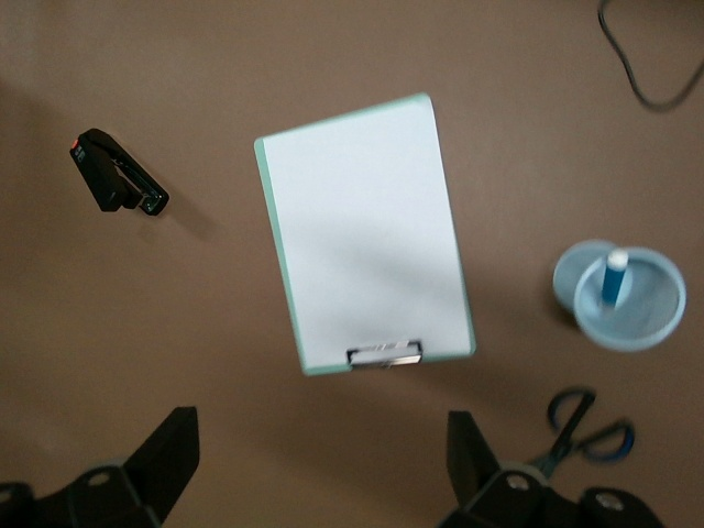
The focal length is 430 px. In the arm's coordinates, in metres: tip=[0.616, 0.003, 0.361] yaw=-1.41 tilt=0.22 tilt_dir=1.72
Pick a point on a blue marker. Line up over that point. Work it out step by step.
Blue marker: pixel (617, 261)
Where the gripper would land: (408, 281)
Gap right in the image ≈ 0.186 m
Gap up in the image ≈ 0.040 m
Image right, in the arm's axes = (cos(yaw), sin(yaw)) = (cos(-1.41), sin(-1.41)) = (0.160, -0.987)
Image up, in the arm's axes = (-sin(yaw), cos(yaw)) = (0.987, 0.160)
Move = gap right × image right + gap up × image up = 0.186 × (0.160, -0.987) + 0.040 × (0.987, 0.160) = (0.069, -0.177) m
Target = tip + move = (0.616, 0.003) + (0.069, -0.177) = (0.685, -0.174) m
Distance to move = √(0.069² + (-0.177)²) = 0.190 m
Lined up already (within 0.02 m)? 0.190 ≥ 0.02, so no
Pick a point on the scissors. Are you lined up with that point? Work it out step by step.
Scissors: pixel (565, 446)
Where the gripper would land: (408, 281)
Gap right in the image ≈ 0.186 m
Gap up in the image ≈ -0.191 m
Image right, in the arm's axes = (cos(yaw), sin(yaw)) = (cos(-1.41), sin(-1.41)) = (0.160, -0.987)
Image up, in the arm's axes = (-sin(yaw), cos(yaw)) = (0.987, 0.160)
Move = gap right × image right + gap up × image up = 0.186 × (0.160, -0.987) + (-0.191) × (0.987, 0.160) = (-0.159, -0.214) m
Target = tip + move = (0.616, 0.003) + (-0.159, -0.214) = (0.457, -0.211) m
Distance to move = √((-0.159)² + (-0.214)²) = 0.267 m
Lined up (within 0.02 m)? 0.267 ≥ 0.02, so no
